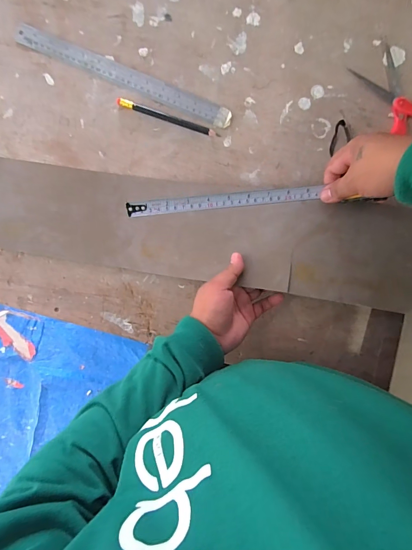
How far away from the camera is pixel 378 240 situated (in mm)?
422

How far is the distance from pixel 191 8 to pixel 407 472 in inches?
22.64

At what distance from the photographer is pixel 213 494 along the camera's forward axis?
0.221 metres

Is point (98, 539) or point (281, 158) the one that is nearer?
point (98, 539)

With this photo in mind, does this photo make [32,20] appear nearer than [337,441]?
No

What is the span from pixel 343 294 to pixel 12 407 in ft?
4.856

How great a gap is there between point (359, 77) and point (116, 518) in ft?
1.880

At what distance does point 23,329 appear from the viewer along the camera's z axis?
4.351 feet

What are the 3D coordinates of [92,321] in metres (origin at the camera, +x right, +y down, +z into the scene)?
(-0.181, 0.074, 0.521)

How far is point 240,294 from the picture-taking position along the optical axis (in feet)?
1.456

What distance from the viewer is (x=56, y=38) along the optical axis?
18.66 inches

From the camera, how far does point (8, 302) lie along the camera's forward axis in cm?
52.7

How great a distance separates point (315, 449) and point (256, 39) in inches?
19.97

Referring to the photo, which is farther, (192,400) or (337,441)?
(192,400)

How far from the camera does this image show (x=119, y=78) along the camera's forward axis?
1.558 ft

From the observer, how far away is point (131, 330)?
0.519 m

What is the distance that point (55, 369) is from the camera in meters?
1.339

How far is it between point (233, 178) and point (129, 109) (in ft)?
0.591

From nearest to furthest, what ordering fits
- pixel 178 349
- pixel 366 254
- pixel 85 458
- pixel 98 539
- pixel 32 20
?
1. pixel 98 539
2. pixel 85 458
3. pixel 178 349
4. pixel 366 254
5. pixel 32 20

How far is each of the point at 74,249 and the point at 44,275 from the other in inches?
2.71

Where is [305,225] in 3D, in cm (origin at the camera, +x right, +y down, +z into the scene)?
(13.1, -6.5, 43.3)

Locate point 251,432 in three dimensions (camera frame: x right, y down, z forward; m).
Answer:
(0.034, 0.118, 0.245)

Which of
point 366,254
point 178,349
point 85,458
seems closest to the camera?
point 85,458
